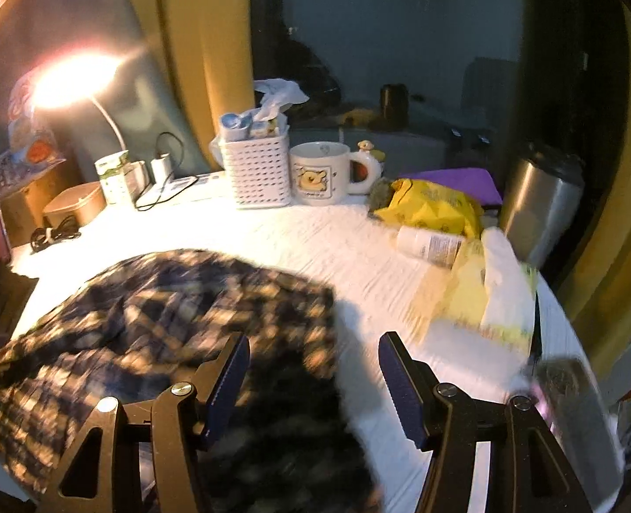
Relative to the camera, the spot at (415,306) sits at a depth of 234 millimeters.
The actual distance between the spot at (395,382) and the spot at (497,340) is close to 107 millimeters.
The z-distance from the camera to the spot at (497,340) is 145 millimeters.
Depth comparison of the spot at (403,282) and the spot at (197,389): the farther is the spot at (403,282).
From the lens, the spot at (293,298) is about 218 millimeters away.
